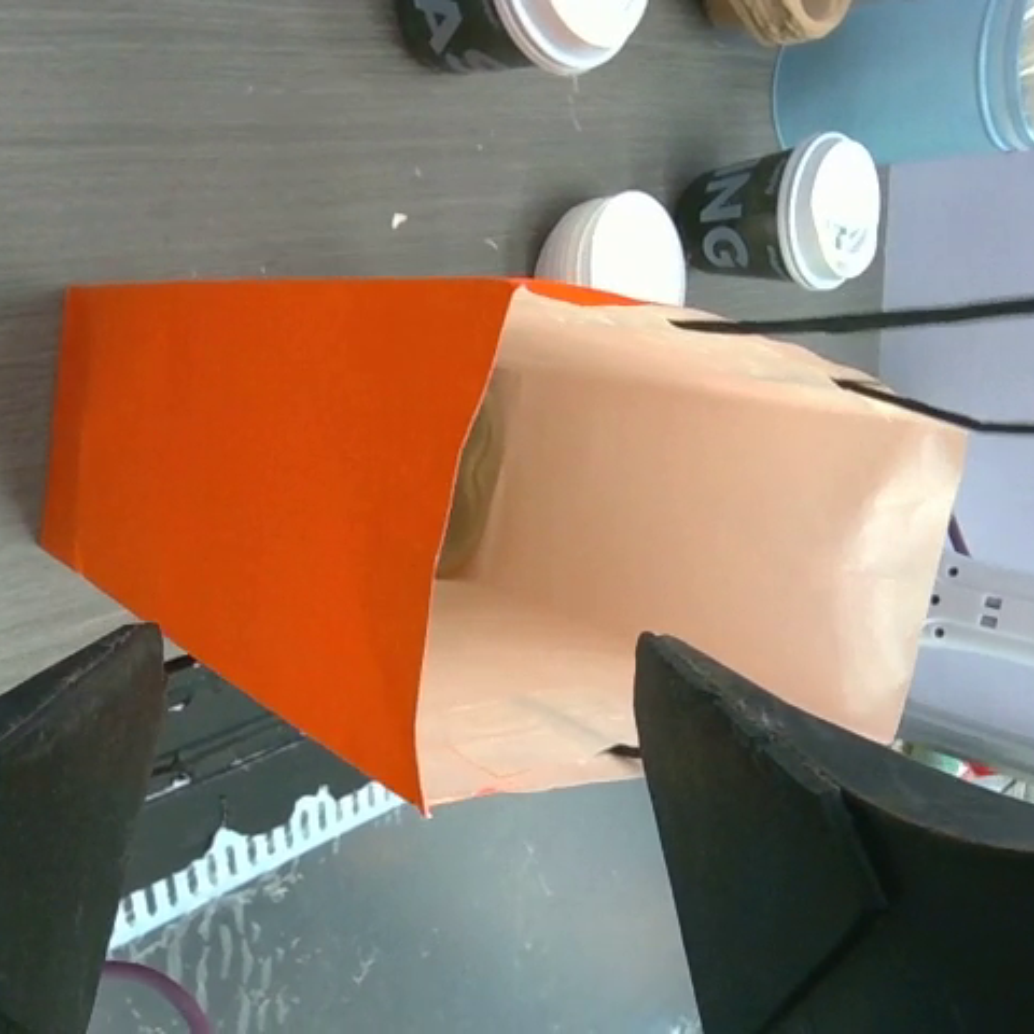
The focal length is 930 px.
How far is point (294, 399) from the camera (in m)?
0.233
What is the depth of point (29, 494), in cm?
38.8
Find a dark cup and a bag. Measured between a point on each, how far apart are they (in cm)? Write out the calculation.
Dark cup: pixel (724, 216), depth ≈ 57.0 cm
Bag: pixel (718, 507), depth ≈ 35.3 cm
Gap in the image plane ≈ 19.8 cm
Depth gap = 57.0 − 35.3 = 21.7 cm
Distance = √(gap in the image plane² + depth gap²) = √(19.8² + 21.7²) = 29.4 cm
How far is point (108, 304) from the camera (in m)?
0.338
